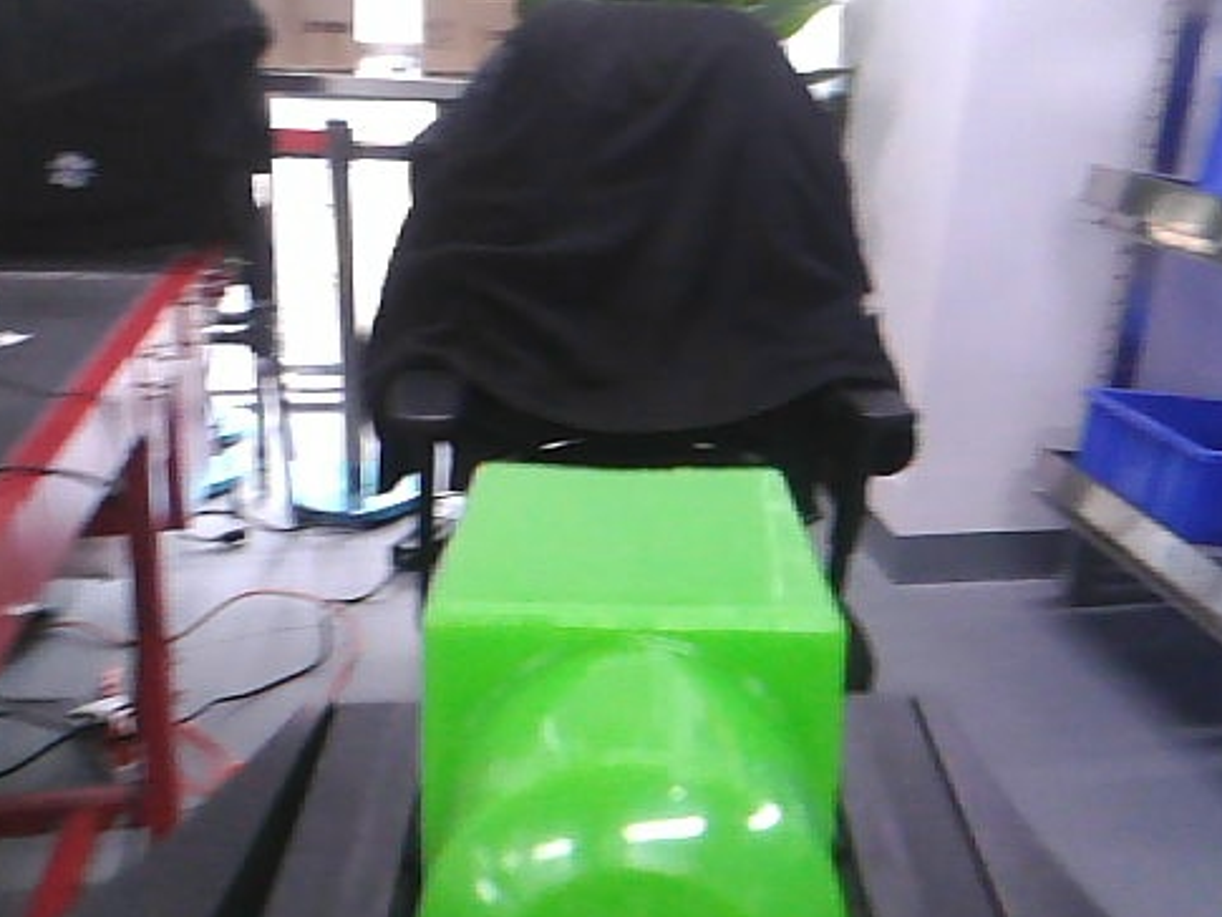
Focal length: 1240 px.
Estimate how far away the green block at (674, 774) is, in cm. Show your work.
True span: about 3.1 cm
Endpoints: (419, 774), (840, 774)
Span in pixels = 840 - 419 = 421 px
Depth = focal length * true span / span in pixels = 1240 * 3.1 / 421 = 9.1 cm
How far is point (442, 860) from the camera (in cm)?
8.2
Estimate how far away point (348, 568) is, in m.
2.48
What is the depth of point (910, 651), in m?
2.25
